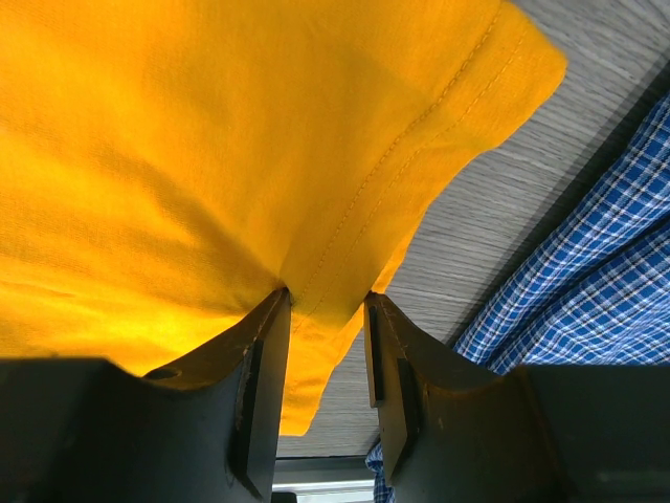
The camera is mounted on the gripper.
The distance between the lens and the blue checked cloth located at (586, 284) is 6 in.
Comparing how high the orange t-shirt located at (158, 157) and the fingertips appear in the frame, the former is higher.
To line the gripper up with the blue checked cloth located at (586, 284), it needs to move 4 in right.
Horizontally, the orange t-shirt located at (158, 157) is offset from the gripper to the left.
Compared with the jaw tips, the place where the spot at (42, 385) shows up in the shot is lower.
